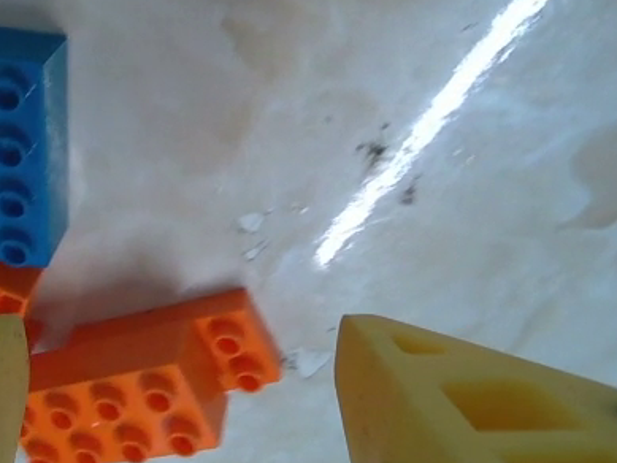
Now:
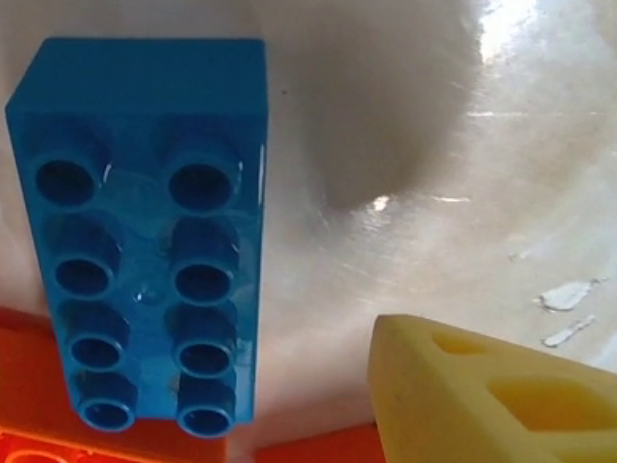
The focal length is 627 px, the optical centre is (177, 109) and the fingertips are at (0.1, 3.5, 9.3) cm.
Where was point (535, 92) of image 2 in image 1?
[211, 84]
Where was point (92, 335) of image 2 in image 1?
out of view
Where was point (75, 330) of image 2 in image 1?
out of view
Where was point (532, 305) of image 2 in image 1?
[233, 226]
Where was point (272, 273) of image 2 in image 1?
[79, 184]
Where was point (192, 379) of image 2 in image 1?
[6, 223]
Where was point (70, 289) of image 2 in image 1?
out of view
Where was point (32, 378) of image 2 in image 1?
out of view
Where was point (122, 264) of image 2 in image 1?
out of view
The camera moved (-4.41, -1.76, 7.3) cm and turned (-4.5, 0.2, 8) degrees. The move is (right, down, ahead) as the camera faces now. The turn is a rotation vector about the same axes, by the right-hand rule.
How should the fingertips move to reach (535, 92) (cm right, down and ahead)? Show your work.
In image 1: (211, 84)
Lens distortion: small
Corrected for the turn = (211, 84) rotated by (4.5, -0.2, -8) degrees = (202, 30)
Disparity in x = 202 − 535 = -333 px
Pixels from centre = 202 − 177 = 25 px
Depth = (focal length × move right − pixels from centre × move ahead) / disparity = (627 × (-4.41) − 25 × 7.3) / (-333) = (-2765.07 − 182.5) / (-333) = -2947.57 / (-333) = 8.9 cm
Right of the camera = (x − centre x) × depth / focal length = (535 − 177) × 8.9 / 627 = 5.1 cm
Down from the camera = (y − centre y) × depth / focal length = (92 − 109) × 8.9 / 627 = -0.2 cm
Offset = (right, down, depth) − fingertips = (5.1, -0.2, 8.9) − (0.1, 3.5, 9.3) = (5.0, -3.7, -0.4) cm
Between the fingers? no
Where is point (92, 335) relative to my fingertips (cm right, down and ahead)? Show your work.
In image 1: out of view, so can't triangulate
Depth ≈ 8.8 cm
Right of the camera = (x − centre x) × depth / focal length = (92 − 177) × 8.8 / 627 = -1.2 cm
Down from the camera = (y − centre y) × depth / focal length = (335 − 109) × 8.8 / 627 = 3.2 cm
Offset = (right, down, depth) − fingertips = (-1.2, 3.2, 8.8) − (0.1, 3.5, 9.3) = (-1.3, -0.3, -0.5) cm
Between the fingers? yes
